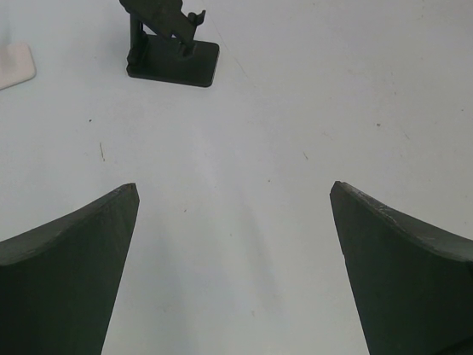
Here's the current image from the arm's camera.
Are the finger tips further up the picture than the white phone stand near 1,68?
No.
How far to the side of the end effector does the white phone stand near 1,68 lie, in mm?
Left: 307 millimeters.
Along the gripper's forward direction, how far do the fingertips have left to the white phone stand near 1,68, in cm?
27.9 centimeters.
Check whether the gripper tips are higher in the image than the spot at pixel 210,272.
Yes.
